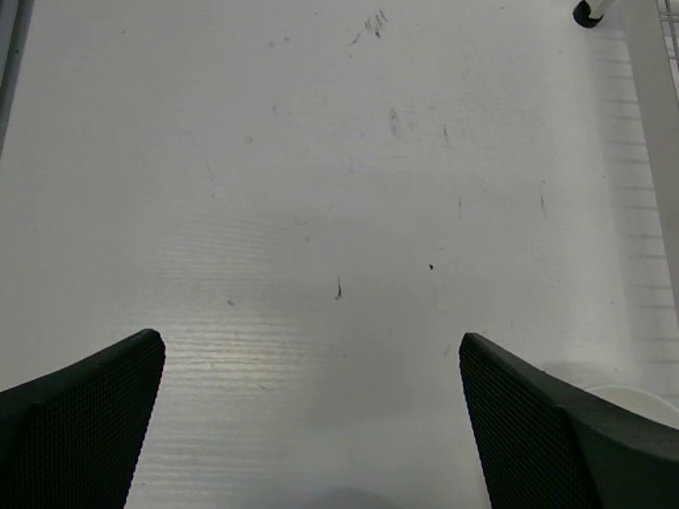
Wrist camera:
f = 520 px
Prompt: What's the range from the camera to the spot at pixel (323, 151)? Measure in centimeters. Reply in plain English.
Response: Roughly 36.3 centimetres from the viewpoint.

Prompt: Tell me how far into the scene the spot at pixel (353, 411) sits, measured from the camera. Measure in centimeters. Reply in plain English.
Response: Estimated at 31.1 centimetres.

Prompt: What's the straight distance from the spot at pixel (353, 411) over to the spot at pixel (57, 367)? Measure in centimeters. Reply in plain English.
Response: Roughly 17.7 centimetres.

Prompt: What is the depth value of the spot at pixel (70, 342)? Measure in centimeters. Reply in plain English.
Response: Around 29.8 centimetres.

